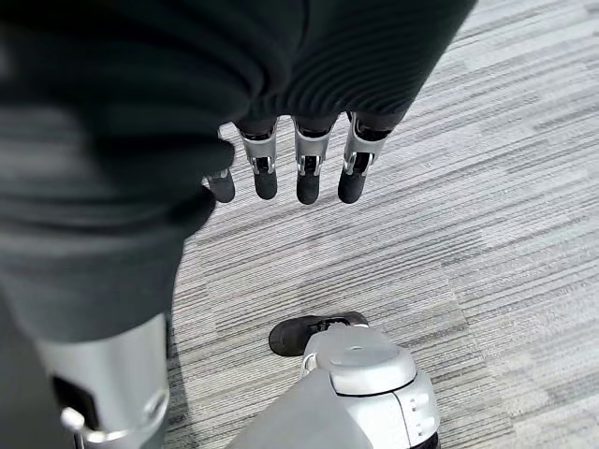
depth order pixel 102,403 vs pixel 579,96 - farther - Pixel 579,96.
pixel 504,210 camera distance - 51.5 centimeters.
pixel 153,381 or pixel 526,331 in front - Pixel 153,381.
